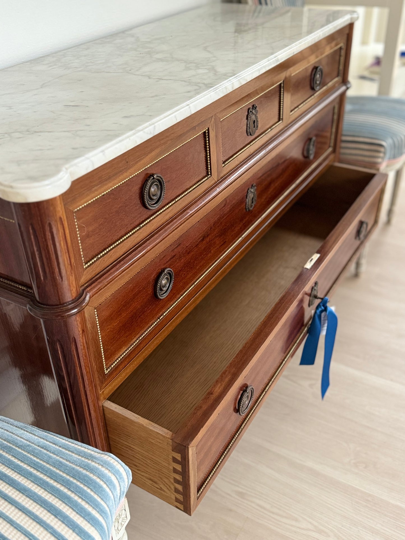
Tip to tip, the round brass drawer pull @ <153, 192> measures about 0.2 ft.
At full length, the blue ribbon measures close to 0.8 ft.
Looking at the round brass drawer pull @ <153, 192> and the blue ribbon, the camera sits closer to the round brass drawer pull.
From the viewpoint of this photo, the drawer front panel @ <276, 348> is 5.4 ft away.
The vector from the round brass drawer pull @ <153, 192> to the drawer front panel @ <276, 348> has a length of 1.5 ft.
